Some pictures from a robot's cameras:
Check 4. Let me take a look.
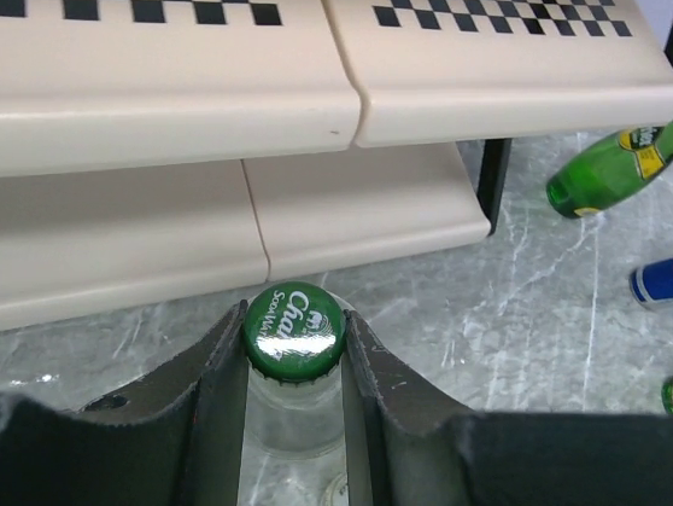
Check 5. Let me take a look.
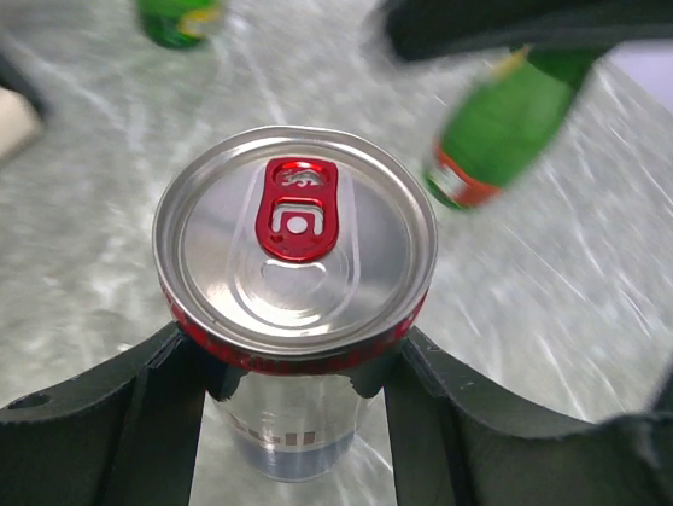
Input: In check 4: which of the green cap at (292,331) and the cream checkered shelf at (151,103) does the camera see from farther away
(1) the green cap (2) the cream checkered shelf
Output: (2)
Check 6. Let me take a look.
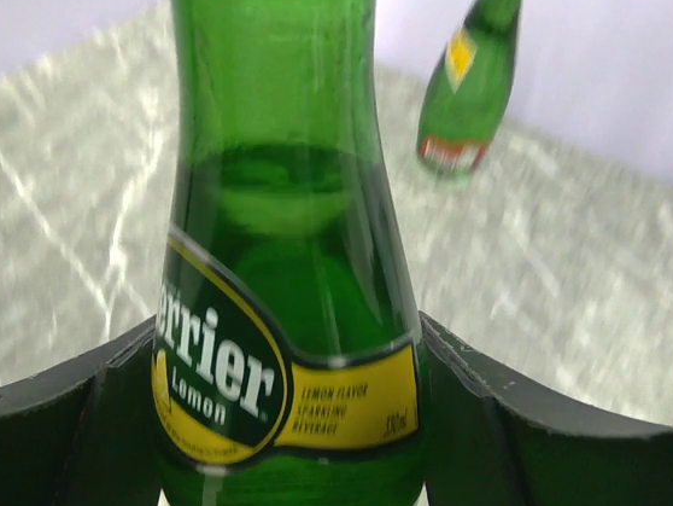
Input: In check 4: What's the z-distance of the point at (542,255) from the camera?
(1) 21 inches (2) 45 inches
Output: (1)
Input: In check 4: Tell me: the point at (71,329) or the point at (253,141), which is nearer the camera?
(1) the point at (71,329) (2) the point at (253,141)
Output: (2)
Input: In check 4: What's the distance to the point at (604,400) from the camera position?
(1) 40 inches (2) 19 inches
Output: (2)
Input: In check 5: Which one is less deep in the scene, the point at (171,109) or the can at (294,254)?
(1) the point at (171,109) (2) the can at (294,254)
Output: (2)
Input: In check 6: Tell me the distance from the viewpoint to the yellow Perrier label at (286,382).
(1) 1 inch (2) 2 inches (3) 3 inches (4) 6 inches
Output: (3)
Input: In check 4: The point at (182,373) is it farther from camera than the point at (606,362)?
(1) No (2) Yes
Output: (1)
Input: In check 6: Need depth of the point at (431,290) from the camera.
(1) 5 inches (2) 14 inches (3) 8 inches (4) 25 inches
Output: (2)
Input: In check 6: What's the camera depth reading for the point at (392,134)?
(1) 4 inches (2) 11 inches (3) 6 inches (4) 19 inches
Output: (4)
